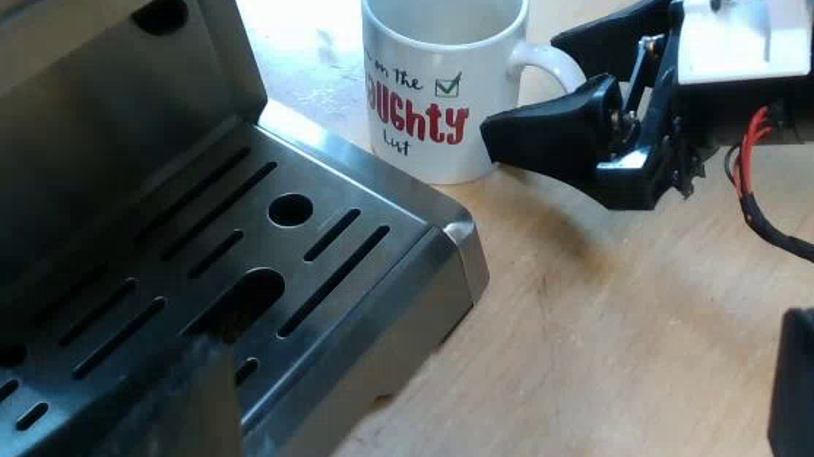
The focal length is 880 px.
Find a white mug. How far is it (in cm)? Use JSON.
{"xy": [439, 60], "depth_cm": 40.1}
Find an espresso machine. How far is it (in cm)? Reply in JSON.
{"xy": [103, 97], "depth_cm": 33.7}
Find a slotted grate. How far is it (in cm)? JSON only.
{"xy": [219, 270], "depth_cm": 35.3}
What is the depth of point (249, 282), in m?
0.352
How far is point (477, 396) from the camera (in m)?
0.386
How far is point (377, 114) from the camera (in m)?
0.453
